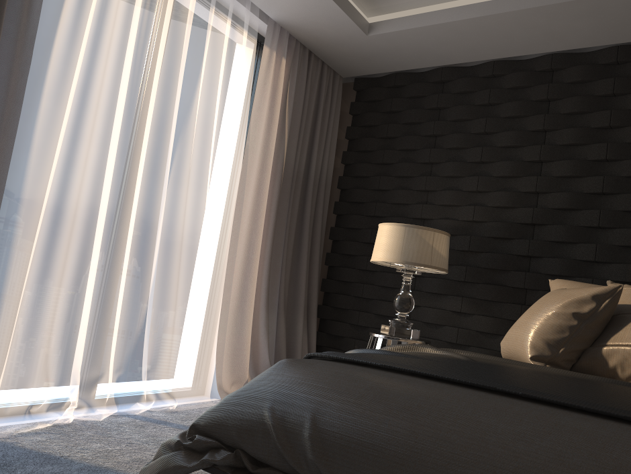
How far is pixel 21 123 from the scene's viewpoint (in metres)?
2.67

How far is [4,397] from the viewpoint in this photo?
2.77 meters

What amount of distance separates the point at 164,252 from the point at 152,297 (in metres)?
0.28

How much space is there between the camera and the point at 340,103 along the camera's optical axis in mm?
4705

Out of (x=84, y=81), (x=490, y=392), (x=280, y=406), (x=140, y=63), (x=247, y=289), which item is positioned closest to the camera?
(x=490, y=392)

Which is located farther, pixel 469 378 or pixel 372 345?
pixel 372 345

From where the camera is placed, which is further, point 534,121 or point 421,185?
point 421,185

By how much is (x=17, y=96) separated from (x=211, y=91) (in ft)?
3.94

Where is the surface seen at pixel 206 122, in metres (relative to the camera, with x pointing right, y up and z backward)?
(-0.63, 0.68, -3.57)

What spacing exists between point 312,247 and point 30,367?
2.15 meters

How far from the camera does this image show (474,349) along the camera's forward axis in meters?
3.60

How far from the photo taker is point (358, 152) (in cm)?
452

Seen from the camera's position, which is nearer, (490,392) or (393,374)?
(490,392)

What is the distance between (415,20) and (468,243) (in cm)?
145

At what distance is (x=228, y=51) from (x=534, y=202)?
210 cm

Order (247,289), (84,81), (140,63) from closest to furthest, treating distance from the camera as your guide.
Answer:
(84,81) < (140,63) < (247,289)

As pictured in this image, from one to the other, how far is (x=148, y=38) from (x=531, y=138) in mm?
2291

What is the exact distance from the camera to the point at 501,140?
373cm

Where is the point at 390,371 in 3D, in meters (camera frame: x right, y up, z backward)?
(0.22, -0.40, -1.75)

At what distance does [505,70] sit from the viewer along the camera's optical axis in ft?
12.4

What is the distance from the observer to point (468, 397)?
1.48 m

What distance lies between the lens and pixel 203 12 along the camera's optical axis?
347 centimetres

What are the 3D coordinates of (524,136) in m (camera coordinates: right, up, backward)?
(1.32, 0.64, -3.62)
